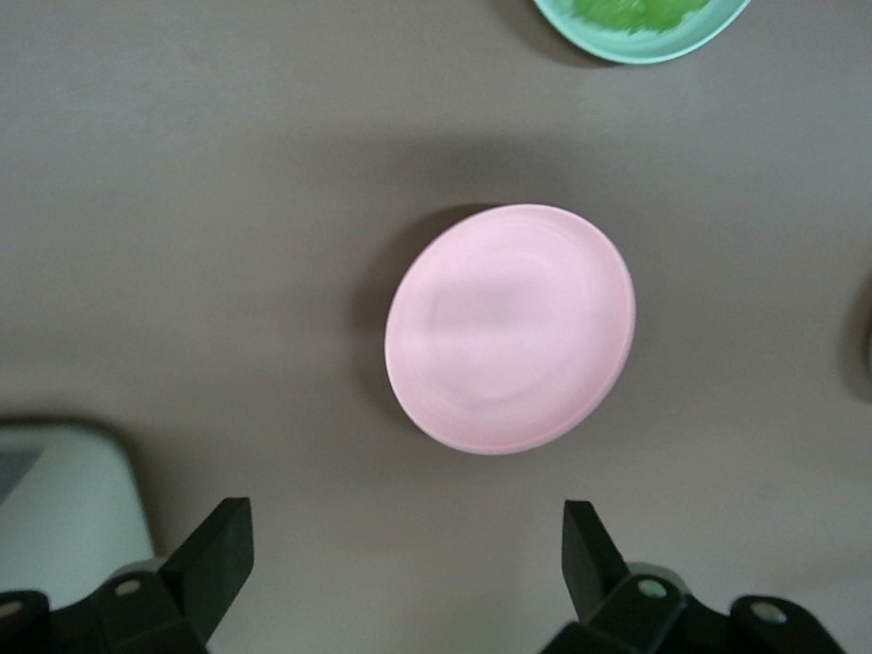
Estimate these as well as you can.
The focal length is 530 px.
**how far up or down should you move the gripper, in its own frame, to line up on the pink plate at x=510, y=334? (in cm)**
Shift 3.8 centimetres up.

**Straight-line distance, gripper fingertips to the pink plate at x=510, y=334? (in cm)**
My estimate: 27.6 centimetres.

